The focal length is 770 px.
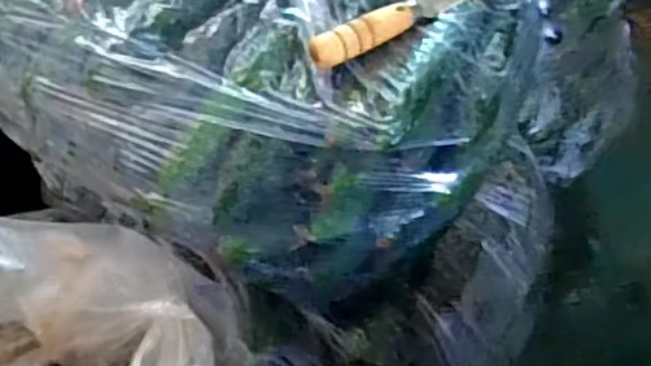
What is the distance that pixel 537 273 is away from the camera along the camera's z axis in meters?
0.788

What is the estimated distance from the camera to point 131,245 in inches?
23.52

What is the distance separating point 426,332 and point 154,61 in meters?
0.335

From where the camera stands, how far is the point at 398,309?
683 millimetres

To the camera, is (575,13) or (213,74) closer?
(213,74)

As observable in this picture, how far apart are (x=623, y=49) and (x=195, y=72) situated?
65.0 centimetres

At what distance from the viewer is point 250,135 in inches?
22.31

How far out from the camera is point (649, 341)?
103.9 cm

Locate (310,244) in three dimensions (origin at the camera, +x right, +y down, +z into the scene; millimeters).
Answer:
(-11, 48, 594)

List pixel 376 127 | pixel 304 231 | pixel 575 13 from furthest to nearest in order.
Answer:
pixel 575 13 > pixel 304 231 > pixel 376 127

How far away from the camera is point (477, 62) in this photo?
573 mm

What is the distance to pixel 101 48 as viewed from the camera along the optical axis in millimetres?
578

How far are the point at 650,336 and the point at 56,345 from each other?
0.800m

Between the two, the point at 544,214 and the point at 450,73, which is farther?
the point at 544,214

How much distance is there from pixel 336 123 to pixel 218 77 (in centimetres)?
9.8

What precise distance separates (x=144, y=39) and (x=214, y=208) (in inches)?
5.37

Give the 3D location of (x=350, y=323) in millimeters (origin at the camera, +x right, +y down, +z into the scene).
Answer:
(22, 125, 679)

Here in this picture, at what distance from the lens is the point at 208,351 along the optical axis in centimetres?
54.8

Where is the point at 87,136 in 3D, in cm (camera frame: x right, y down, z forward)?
(-18.6, -3.6, 61.0)

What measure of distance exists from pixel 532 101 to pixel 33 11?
0.558m

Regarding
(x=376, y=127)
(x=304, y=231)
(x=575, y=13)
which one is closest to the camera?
(x=376, y=127)

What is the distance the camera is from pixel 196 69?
1.884 feet

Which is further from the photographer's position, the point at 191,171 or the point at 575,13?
the point at 575,13
